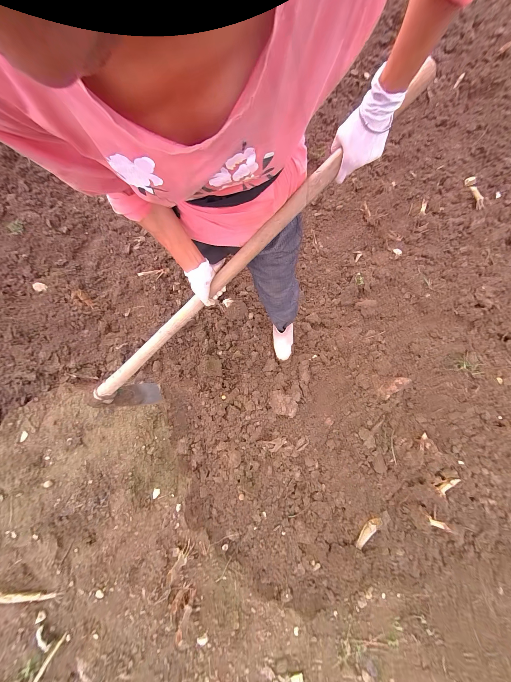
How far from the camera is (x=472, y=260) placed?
1.25 m

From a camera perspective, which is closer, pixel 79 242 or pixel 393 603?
pixel 393 603

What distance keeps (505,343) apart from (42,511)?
7.614 ft

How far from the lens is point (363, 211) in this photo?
1323 millimetres

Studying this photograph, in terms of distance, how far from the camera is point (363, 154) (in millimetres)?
407

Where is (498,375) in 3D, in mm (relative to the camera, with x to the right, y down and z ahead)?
(1225, 172, 1149)

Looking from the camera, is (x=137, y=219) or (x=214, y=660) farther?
(x=214, y=660)

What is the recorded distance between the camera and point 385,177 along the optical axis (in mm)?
1459

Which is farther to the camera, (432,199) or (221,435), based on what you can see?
(432,199)

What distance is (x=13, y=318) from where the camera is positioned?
3.692 ft

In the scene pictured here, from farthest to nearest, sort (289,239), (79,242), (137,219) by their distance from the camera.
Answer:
1. (79,242)
2. (289,239)
3. (137,219)

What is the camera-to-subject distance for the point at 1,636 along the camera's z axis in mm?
871

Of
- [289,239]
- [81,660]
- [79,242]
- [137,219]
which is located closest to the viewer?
[137,219]

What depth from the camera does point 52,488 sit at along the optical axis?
3.109ft

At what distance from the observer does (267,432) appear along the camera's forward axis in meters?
1.06

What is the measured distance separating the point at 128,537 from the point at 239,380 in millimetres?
773

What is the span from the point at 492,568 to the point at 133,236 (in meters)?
2.29

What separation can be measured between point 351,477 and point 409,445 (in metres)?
0.30

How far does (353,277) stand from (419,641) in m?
1.59

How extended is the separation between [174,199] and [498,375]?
162.9cm

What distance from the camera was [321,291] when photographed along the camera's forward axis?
4.059 feet

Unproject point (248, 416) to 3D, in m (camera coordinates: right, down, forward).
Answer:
(-0.034, 0.354, 1.071)

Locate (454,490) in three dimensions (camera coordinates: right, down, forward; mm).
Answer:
(856, 641, 980)
